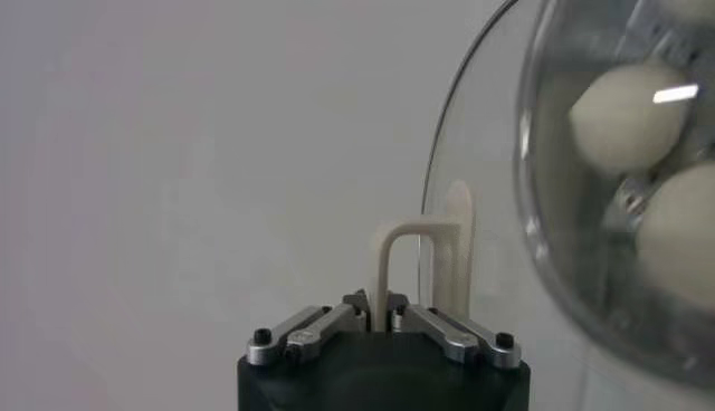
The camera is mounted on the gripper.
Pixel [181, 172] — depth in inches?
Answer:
20.2 inches
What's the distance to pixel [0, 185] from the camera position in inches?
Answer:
20.0 inches
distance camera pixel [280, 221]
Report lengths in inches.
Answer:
20.1 inches
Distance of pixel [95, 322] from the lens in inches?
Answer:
20.5 inches
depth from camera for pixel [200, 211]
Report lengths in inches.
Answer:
20.3 inches
